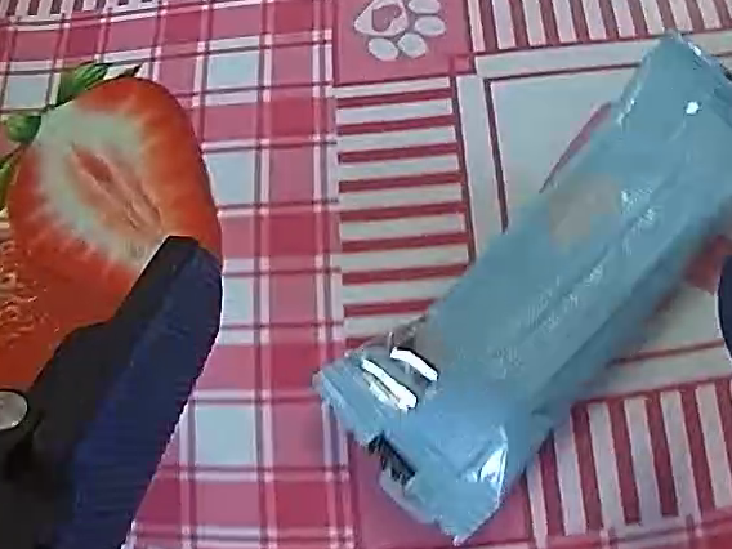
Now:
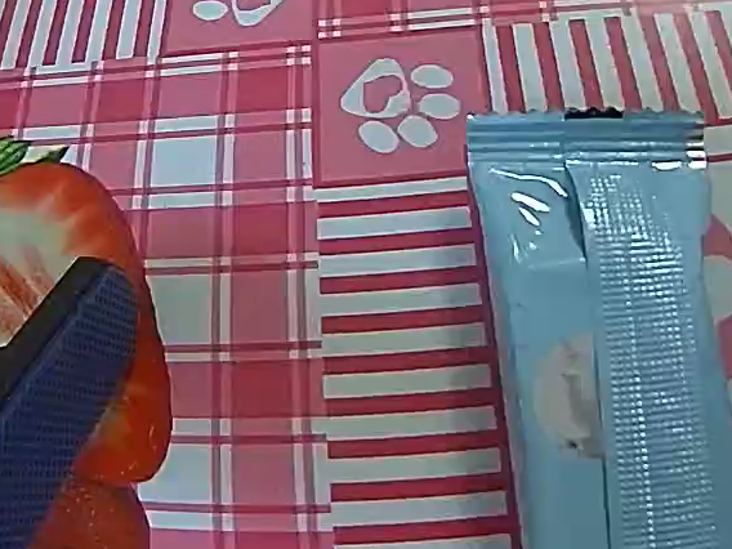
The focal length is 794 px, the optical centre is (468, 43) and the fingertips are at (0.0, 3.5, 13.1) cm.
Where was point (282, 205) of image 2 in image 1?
[309, 100]
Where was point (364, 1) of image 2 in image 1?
out of view
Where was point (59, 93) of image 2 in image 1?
[132, 25]
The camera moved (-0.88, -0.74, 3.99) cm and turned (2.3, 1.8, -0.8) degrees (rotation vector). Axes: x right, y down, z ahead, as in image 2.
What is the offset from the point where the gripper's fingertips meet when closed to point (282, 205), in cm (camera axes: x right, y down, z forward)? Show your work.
In image 1: (309, 100)
Lens distortion: small
Corrected for the turn = (309, 100) rotated by (-2.3, -1.8, 0.8) degrees = (281, 130)
Parallax in y = 130 - 205 = -75 px
Pixels from centre = 130 - 43 = 87 px
Depth = (focal length * move down - pixels from centre * move ahead) / parallax = (794 * (-0.74) - 87 * 3.99) / (-75) = (-587.56 - 347.13) / (-75) = -934.69 / (-75) = 12.5 cm
Right of the camera = (x - centre x) * depth / focal length = (282 - 468) * 12.5 / 794 = -2.9 cm
Down from the camera = (y - centre y) * depth / focal length = (205 - 43) * 12.5 / 794 = 2.6 cm
From the fingertips = (right, down, depth) - fingertips = (-2.9, 2.6, 12.5) - (0.0, 3.5, 13.1) = (-2.9, -0.9, -0.6) cm
Between the fingers? maybe
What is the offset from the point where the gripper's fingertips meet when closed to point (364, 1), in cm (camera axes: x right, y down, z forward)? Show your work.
In image 1: out of view, so can't triangulate
Depth by eye ~ 14.3 cm
Right of the camera = (x - centre x) * depth / focal length = (364 - 468) * 14.3 / 794 = -1.9 cm
Down from the camera = (y - centre y) * depth / focal length = (1 - 43) * 14.3 / 794 = -0.8 cm
From the fingertips = (right, down, depth) - fingertips = (-1.9, -0.8, 14.3) - (0.0, 3.5, 13.1) = (-1.9, -4.3, 1.2) cm
Between the fingers? no
